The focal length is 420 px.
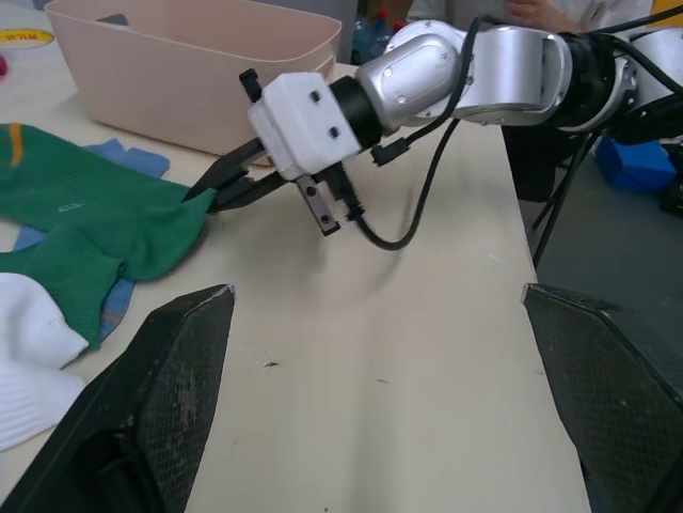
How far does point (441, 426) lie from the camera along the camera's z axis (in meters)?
0.22

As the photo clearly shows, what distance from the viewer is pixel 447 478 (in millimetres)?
201

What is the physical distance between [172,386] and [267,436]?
0.16 m

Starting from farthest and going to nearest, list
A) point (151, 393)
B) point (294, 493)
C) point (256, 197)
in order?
1. point (256, 197)
2. point (294, 493)
3. point (151, 393)

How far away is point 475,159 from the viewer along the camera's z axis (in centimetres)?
44.3

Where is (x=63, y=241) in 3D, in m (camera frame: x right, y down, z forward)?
(-0.168, -0.010, 0.252)

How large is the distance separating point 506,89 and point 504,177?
187mm

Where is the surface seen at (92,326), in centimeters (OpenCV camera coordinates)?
(-13.5, 3.7, 22.7)

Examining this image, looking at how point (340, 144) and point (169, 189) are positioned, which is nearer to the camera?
point (340, 144)

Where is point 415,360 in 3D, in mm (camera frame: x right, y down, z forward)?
(44, 61, 249)

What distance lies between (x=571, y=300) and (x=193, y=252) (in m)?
0.26

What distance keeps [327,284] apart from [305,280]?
1.5 centimetres

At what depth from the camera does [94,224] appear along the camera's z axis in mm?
280

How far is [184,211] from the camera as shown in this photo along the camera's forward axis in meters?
0.28

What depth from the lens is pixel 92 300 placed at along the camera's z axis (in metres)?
0.23

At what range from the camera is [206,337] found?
0.08 meters

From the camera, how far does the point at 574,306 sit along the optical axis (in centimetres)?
8.1

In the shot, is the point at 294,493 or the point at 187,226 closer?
the point at 294,493

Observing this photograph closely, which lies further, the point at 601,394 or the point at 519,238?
the point at 519,238

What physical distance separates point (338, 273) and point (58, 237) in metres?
0.18

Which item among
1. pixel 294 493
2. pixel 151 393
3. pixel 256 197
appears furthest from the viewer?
pixel 256 197

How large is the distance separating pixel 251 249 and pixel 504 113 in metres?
0.19

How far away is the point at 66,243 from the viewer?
251 millimetres
